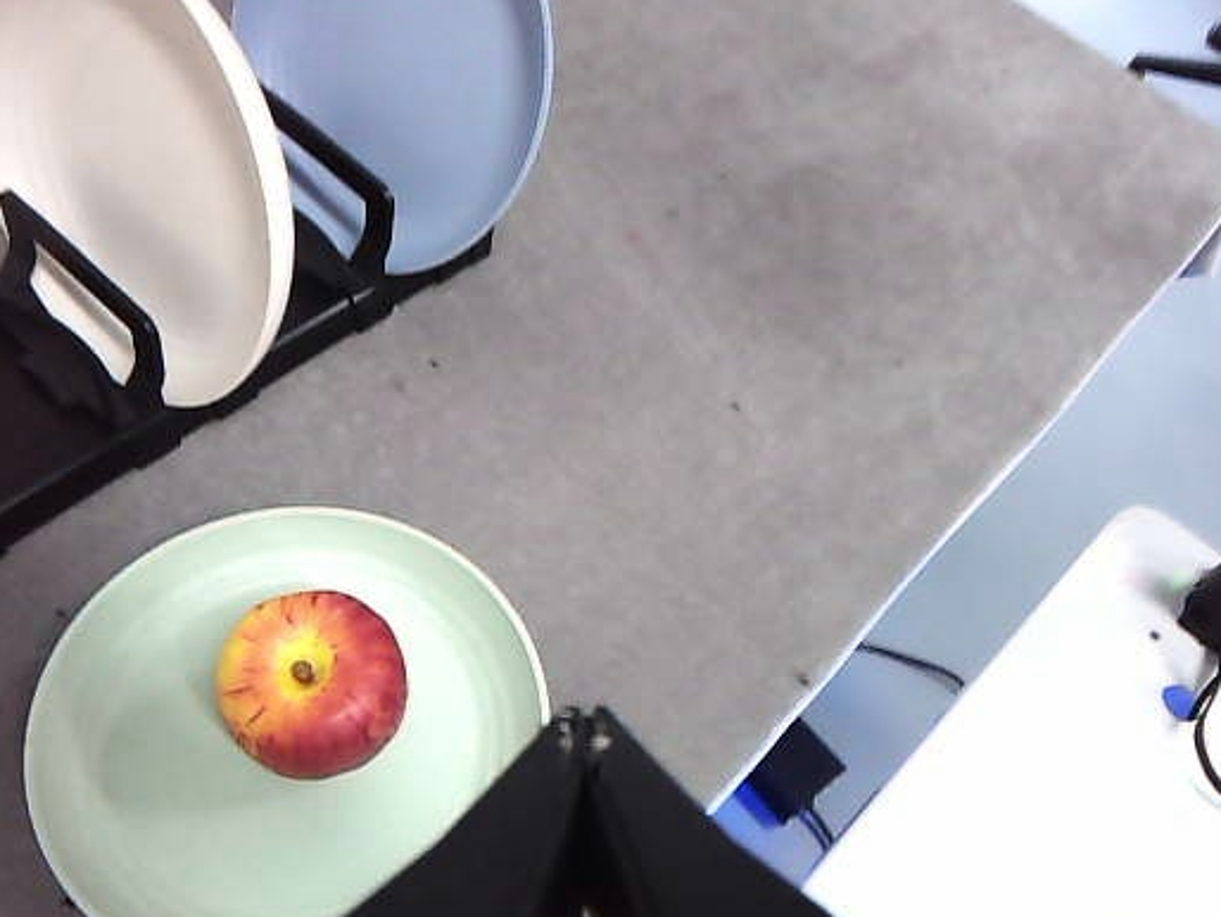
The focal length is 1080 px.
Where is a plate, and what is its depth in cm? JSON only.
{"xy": [141, 837], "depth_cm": 41.6}
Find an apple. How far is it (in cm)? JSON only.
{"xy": [310, 682], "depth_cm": 39.7}
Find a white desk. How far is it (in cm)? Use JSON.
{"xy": [1067, 787], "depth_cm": 50.3}
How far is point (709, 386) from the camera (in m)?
0.592
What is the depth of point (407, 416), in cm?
54.5
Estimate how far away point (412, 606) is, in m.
0.478
